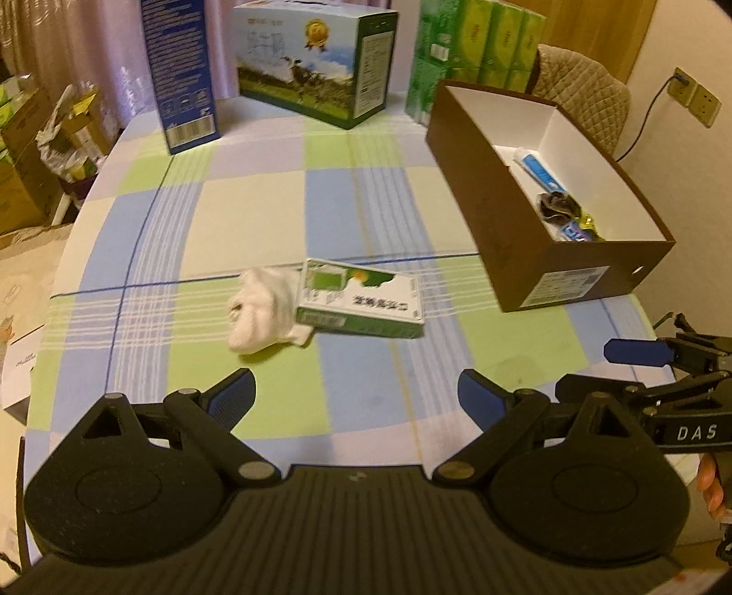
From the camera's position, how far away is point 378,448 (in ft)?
0.867

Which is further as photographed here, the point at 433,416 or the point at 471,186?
the point at 471,186

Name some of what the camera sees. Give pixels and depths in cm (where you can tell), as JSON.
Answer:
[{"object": "milk box", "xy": [316, 60], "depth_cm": 44.8}, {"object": "floor before pale curtains", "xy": [29, 263]}, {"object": "tall blue carton", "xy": [181, 73], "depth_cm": 36.7}]

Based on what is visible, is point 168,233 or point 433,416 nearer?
point 433,416

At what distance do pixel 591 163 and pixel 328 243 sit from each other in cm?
44.0

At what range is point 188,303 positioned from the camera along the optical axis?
326mm

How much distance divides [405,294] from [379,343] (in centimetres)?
5.2

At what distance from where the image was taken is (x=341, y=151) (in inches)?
19.37

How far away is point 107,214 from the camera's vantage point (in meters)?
0.384

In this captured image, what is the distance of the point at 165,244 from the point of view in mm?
365

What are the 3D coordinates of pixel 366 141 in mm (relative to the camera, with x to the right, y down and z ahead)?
(13, -240, 514)

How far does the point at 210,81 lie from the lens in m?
0.406

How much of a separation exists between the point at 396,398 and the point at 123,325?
0.952 feet

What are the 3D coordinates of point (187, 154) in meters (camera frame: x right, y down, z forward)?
(-0.273, -0.219, 0.467)

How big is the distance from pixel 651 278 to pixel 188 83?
3.870ft

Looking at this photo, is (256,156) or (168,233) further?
(256,156)

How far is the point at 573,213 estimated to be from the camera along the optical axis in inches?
16.15

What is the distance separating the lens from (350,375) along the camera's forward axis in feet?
0.986
